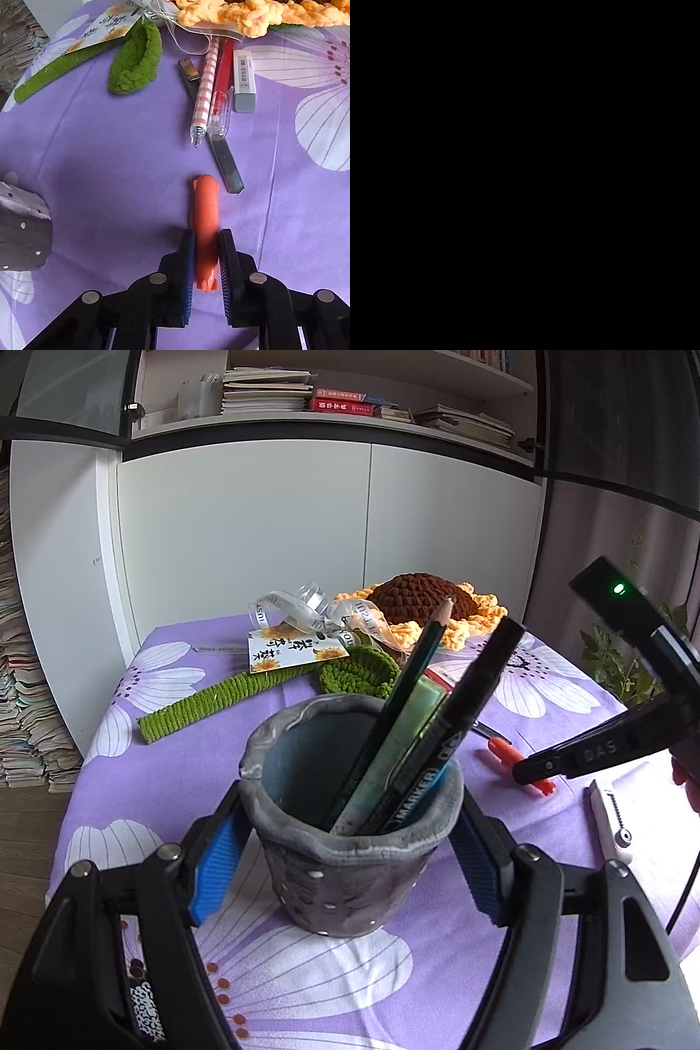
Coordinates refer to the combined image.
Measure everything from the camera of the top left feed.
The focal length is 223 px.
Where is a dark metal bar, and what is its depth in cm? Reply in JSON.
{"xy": [226, 160], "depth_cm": 14.4}
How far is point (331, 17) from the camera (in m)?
0.103
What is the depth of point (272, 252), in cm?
12.3
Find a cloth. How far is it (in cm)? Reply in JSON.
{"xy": [316, 239], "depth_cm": 12.1}
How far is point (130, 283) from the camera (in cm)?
12.6
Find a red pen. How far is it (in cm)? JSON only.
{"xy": [222, 77], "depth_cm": 15.8}
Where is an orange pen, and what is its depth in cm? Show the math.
Pixel: (206, 206)
Edges: (205, 174), (205, 291)
Size in pixels = 291 − 174 = 117 px
Physical size ≈ 7.0 cm
Distance = focal length × physical size ÷ size in pixels = 223 × 7.0 ÷ 117 = 13.3 cm
